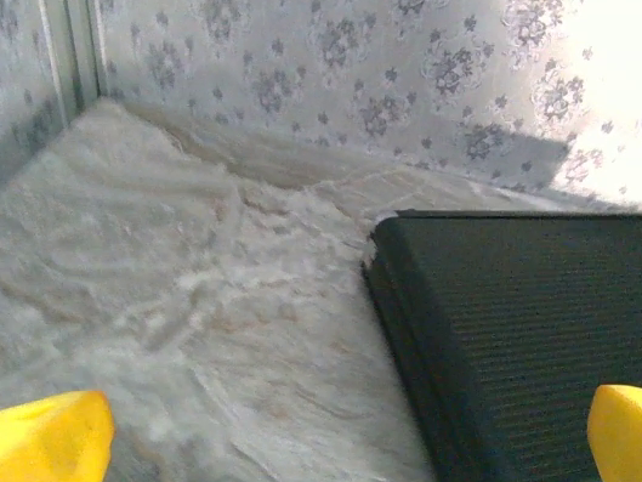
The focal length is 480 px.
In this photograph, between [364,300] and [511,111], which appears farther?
[511,111]

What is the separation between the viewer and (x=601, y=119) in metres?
0.472

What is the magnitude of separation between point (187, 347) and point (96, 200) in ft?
0.523

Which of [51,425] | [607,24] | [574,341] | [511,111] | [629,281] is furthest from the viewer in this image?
[511,111]

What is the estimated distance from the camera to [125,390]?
27.6cm

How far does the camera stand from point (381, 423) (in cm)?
28.7

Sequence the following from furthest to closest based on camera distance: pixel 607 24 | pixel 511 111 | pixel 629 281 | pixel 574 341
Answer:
pixel 511 111 → pixel 607 24 → pixel 629 281 → pixel 574 341

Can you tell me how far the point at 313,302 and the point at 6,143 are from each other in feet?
1.028

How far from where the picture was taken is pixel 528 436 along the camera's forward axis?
0.724 ft

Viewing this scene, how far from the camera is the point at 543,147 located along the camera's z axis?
498 mm

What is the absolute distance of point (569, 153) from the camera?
0.498m

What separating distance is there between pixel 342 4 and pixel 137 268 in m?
0.297

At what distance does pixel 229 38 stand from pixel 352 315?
30.3 cm

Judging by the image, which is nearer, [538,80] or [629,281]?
[629,281]

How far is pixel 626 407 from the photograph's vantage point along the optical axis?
8.0cm

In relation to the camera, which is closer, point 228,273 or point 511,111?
point 228,273

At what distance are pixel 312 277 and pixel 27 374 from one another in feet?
0.621

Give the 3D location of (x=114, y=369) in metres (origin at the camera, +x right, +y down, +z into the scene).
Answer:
(-0.121, 0.075, 0.284)

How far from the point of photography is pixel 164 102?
1.707ft

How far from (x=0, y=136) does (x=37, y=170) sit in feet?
0.192

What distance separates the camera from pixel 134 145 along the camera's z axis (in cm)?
44.6

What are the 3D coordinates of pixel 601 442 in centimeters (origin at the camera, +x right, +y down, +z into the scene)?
(5.3, 3.8, 8.8)

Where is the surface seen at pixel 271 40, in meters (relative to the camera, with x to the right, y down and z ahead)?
(-0.049, -0.196, 0.465)
